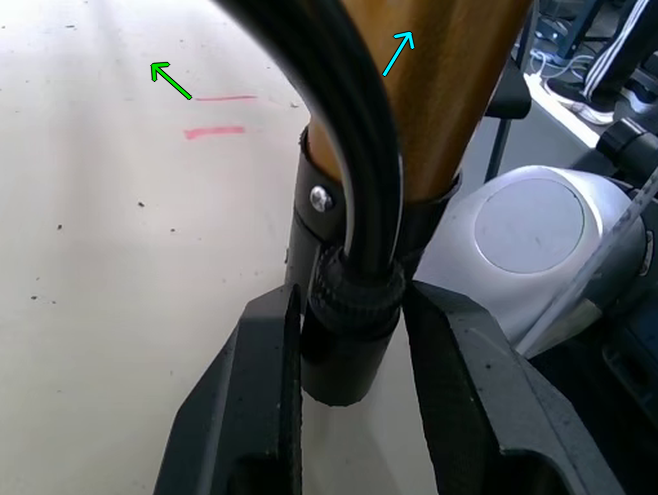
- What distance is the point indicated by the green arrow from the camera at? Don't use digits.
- nineteen centimetres
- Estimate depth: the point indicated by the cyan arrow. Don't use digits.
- seven centimetres
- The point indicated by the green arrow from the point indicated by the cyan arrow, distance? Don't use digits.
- fifteen centimetres
